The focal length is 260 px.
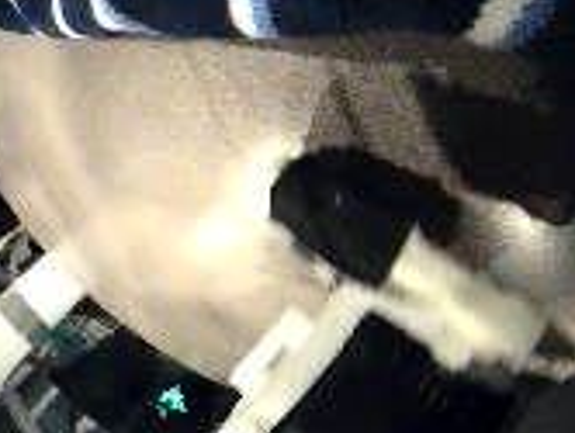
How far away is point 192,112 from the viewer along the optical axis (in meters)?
0.06

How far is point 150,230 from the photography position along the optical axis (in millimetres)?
104

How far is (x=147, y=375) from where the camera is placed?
0.38 meters

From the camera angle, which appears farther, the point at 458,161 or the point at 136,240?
the point at 136,240

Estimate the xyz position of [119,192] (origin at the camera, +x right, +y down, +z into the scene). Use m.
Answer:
(-0.071, -0.009, 0.096)

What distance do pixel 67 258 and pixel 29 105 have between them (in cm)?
18.0

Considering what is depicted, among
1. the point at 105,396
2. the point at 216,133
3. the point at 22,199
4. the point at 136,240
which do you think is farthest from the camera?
the point at 105,396

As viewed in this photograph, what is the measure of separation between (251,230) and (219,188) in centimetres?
1.6

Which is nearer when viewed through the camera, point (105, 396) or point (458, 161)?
point (458, 161)

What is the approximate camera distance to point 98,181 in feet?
0.32

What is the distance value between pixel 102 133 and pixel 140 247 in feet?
0.20

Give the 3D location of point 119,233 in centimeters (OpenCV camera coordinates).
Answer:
(-8.6, 1.1, 11.9)

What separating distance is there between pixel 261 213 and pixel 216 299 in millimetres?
65

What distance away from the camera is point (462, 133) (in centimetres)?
4.3

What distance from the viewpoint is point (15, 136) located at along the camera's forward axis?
0.11 meters

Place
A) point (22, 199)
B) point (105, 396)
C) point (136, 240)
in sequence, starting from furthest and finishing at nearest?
1. point (105, 396)
2. point (22, 199)
3. point (136, 240)

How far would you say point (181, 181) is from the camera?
0.08m

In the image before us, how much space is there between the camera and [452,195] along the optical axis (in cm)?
5.1

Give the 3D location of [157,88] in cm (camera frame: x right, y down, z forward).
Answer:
(-3.4, -3.4, 5.9)

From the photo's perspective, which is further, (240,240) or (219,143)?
(240,240)

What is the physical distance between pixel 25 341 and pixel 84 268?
24.3 cm

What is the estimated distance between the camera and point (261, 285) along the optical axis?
97 millimetres

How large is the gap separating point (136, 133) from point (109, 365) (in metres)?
0.49
